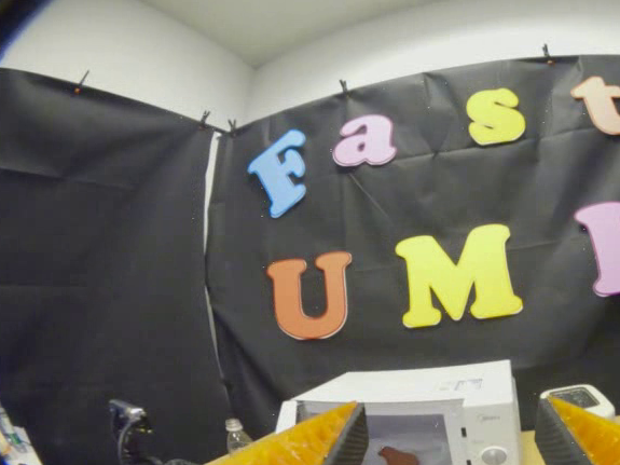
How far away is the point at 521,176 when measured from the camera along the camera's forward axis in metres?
0.901

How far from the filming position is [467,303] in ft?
2.927

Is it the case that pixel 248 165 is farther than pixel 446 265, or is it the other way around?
pixel 248 165

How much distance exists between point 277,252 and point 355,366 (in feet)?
1.743

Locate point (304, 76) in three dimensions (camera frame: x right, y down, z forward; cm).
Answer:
(-9.8, -92.9, 168.0)

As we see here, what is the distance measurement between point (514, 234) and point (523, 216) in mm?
71

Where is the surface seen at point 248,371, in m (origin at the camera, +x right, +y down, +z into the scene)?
(-0.272, 0.579, 1.225)

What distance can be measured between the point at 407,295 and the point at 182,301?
0.870 meters

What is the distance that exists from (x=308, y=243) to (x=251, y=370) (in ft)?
1.923

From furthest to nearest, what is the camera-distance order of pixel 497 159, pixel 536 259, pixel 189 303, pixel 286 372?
pixel 189 303, pixel 286 372, pixel 497 159, pixel 536 259

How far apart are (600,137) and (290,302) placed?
4.000ft

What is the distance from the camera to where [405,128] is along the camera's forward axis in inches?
45.22

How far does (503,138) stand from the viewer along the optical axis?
0.959m

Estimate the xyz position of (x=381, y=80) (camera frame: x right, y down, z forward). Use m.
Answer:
(0.246, -0.741, 1.334)

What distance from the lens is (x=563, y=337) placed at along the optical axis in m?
0.703

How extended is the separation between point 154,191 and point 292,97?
2.766 feet

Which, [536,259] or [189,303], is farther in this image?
[189,303]

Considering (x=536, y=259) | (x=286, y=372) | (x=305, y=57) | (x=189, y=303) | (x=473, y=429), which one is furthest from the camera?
(x=305, y=57)

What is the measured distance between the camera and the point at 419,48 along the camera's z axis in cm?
131.0

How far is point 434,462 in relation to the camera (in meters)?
0.534

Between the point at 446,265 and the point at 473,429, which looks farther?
the point at 446,265

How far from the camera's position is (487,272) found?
883mm

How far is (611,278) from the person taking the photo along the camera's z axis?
0.663 m
